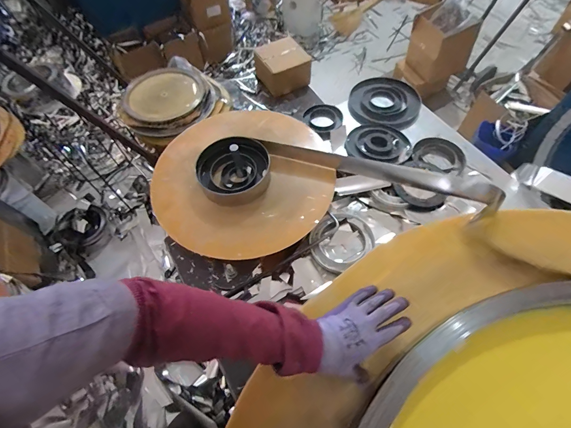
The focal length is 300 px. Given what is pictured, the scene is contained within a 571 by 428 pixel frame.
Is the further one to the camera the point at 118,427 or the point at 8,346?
the point at 118,427

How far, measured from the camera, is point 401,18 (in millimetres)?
2259

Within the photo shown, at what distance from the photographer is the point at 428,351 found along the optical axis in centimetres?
42.7

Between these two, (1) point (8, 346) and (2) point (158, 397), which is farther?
(2) point (158, 397)

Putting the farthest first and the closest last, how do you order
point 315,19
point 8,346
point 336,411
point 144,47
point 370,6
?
point 370,6 > point 315,19 > point 144,47 > point 336,411 > point 8,346

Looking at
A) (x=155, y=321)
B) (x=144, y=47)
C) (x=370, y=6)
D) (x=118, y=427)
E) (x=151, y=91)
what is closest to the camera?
(x=155, y=321)

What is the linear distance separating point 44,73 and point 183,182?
52.39 inches

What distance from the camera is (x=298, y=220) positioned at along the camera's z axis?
1.952 ft

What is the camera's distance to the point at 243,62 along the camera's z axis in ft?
7.003

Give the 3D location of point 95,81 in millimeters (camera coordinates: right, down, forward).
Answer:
(-1347, -941, 2113)

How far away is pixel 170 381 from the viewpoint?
114.4 cm

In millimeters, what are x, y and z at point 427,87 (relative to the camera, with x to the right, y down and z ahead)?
(827, -739, 1743)

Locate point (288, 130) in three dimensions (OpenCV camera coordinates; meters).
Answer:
(0.008, -0.210, 0.749)

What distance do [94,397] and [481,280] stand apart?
1.393 metres

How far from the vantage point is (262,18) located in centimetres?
237.5

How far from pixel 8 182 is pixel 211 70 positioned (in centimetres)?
139.1

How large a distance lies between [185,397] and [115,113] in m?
1.656

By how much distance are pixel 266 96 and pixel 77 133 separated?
47.78 inches

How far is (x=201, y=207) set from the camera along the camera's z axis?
1.996 feet

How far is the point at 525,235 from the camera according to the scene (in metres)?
0.558

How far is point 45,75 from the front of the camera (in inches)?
54.24

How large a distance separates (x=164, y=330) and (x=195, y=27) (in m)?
2.098

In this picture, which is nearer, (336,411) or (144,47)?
(336,411)
